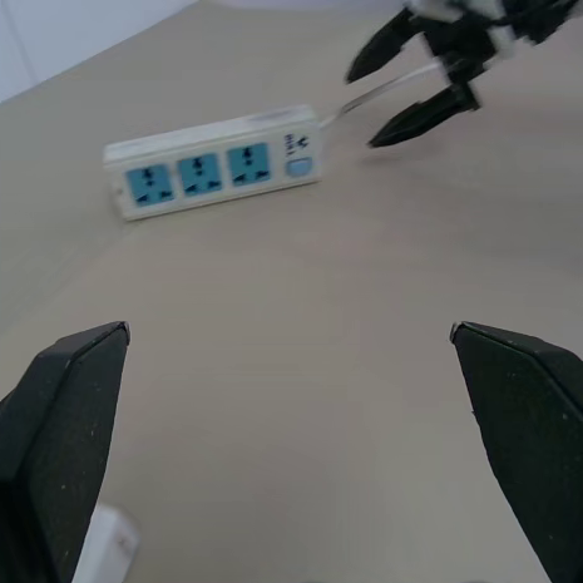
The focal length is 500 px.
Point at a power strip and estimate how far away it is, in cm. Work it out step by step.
Position in the image: (218, 162)
Edges: (110, 184), (320, 141)
Size in the image = sqrt((320 - 110)**2 + (184 - 141)**2) = 214 px
Physical size ~ 17.1 cm
Depth = focal length * physical size / size in the image = 500 * 17.1 / 214 = 40.0 cm
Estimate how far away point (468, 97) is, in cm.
37.9
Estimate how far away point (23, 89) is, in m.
0.698
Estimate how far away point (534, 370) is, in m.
0.075
